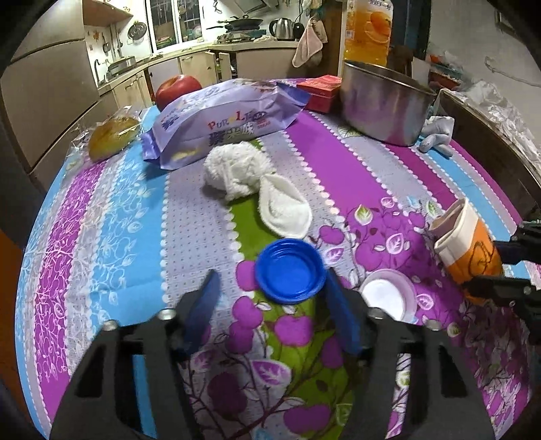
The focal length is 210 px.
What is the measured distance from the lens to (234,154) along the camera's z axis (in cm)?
14.0

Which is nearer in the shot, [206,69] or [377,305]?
[377,305]

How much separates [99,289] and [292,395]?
0.151 metres

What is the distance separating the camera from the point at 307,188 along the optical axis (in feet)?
0.555

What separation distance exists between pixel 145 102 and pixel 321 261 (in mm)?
2202

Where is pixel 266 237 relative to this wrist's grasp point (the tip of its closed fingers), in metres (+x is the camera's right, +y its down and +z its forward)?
(-0.004, -0.025, 0.009)

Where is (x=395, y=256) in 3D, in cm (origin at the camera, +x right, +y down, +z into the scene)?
(8.8, 2.3, 12.9)

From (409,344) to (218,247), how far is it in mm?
122

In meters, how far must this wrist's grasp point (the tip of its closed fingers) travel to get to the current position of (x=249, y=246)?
0.025

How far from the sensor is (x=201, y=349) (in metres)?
0.096

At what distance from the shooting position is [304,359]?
9.3 cm

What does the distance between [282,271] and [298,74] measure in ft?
4.805

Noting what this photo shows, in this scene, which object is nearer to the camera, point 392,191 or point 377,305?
point 377,305

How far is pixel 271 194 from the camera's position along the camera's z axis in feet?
0.481

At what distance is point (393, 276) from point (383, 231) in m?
0.041

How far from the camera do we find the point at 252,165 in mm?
141

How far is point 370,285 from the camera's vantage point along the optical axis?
115 mm

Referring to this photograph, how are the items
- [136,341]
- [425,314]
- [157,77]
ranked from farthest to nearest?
[157,77] → [425,314] → [136,341]

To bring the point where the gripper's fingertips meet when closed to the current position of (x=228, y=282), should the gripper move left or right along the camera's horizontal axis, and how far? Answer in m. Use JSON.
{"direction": "left", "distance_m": 0.026}

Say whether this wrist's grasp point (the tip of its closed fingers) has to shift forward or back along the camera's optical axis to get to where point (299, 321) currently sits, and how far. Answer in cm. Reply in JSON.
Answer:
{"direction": "back", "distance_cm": 2.4}

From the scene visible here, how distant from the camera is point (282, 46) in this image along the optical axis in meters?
0.964

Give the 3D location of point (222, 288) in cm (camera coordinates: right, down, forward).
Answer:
(-3.0, 3.9, 11.8)

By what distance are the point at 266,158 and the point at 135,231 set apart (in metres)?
0.121

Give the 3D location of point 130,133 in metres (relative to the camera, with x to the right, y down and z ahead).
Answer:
(-0.206, -0.130, 0.228)

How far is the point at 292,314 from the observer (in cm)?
10.9

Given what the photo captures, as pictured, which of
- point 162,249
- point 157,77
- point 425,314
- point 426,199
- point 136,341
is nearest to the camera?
point 136,341

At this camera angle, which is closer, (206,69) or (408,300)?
(408,300)
